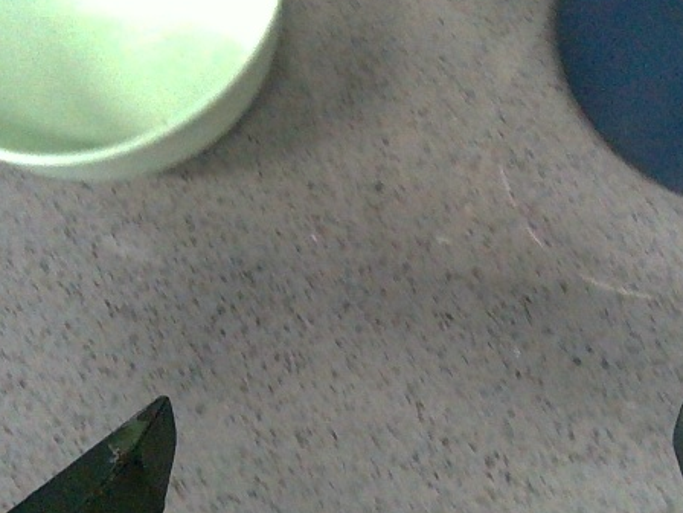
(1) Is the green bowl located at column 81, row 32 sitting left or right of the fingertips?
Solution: Left
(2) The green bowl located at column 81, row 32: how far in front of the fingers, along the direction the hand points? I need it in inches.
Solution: 7.8 in
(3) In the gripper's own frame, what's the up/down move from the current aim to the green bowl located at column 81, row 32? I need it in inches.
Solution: Up 1.2 in
